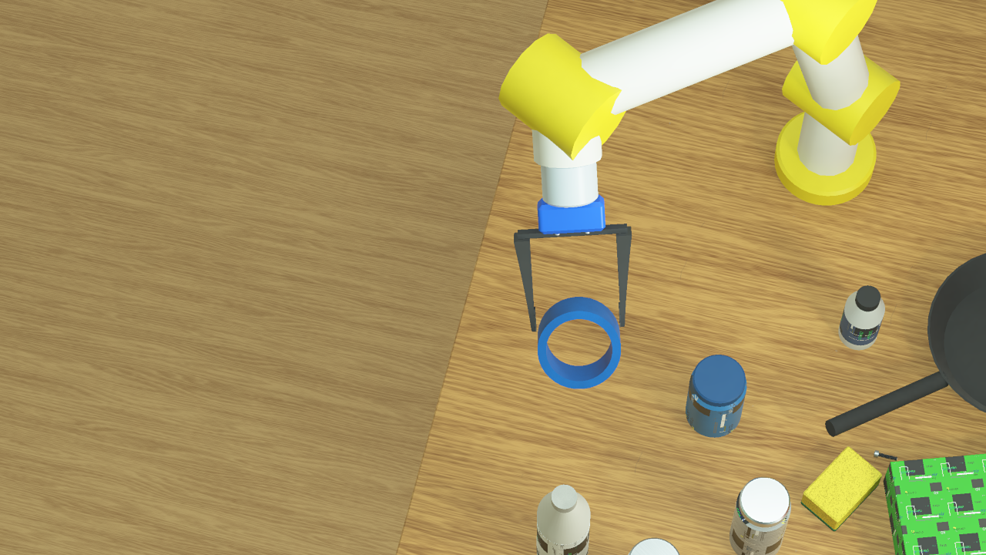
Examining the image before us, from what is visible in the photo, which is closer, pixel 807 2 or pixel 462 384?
pixel 807 2

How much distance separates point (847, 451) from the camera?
299.7 cm

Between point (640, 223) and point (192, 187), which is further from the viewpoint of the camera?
point (192, 187)

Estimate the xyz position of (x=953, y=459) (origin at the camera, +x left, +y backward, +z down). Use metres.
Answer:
(-0.559, -2.958, 0.221)

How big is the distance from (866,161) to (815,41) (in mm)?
555

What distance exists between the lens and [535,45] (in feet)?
8.792

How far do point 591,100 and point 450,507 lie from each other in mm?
620

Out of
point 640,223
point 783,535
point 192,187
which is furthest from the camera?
point 192,187

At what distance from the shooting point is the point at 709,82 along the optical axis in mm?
3265

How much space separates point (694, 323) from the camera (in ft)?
10.217

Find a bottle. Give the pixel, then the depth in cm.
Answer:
[861, 318], 302.1 cm

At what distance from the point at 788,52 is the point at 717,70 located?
62.9 cm

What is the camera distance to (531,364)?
3.093 metres

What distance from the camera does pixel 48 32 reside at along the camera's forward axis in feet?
13.218

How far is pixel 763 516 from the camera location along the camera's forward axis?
112.44 inches

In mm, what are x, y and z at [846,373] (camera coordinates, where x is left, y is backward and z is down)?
(-447, -3082, 121)

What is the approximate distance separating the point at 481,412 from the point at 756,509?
1.300 ft

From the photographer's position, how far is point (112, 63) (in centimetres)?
400.2

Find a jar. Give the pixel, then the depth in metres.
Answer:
(716, 396), 2.948 metres
